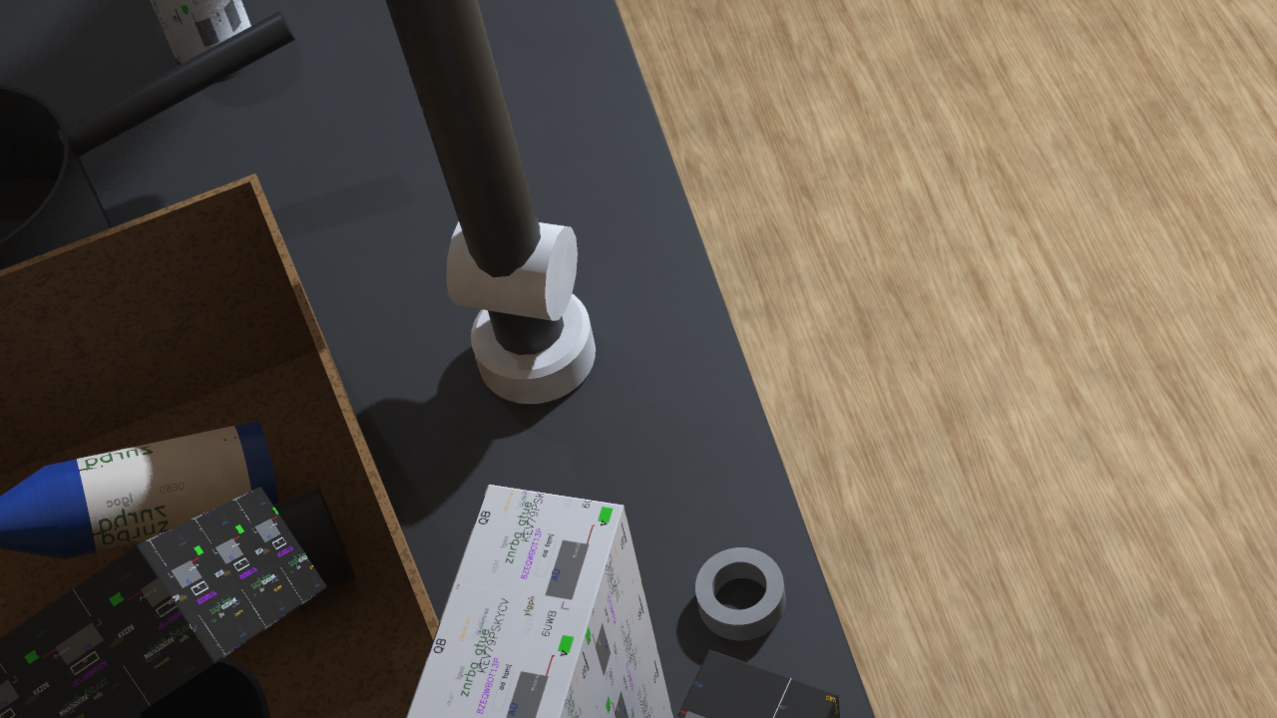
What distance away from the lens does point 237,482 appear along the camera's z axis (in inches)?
44.37

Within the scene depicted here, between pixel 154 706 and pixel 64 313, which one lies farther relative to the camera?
pixel 64 313

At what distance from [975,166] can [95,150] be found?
1.059m

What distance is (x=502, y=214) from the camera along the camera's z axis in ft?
3.585

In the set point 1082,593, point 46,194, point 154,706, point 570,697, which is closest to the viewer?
point 570,697

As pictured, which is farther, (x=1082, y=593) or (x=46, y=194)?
(x=1082, y=593)

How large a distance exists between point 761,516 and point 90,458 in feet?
1.321

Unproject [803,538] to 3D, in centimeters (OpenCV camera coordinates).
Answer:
(9.9, 10.8, 113.8)

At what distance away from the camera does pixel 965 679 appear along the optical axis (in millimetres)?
1749

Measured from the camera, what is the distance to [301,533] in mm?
1109

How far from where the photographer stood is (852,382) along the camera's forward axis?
1.965 m

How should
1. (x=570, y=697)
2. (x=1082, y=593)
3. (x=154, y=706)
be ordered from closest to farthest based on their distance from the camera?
(x=570, y=697) < (x=154, y=706) < (x=1082, y=593)

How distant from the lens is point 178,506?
3.666 ft

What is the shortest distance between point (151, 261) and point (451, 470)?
0.225m

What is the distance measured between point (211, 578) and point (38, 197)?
23.63 inches

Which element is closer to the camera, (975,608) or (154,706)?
(154,706)

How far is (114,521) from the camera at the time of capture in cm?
110.6

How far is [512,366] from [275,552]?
0.925 ft

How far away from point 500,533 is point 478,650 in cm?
5.7

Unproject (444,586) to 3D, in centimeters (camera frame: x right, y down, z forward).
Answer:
(-11.8, 13.8, 114.7)

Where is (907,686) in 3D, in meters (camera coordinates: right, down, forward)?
(0.249, 0.303, 1.752)

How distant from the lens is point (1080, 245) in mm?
2037

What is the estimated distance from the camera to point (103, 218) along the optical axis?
1337 mm
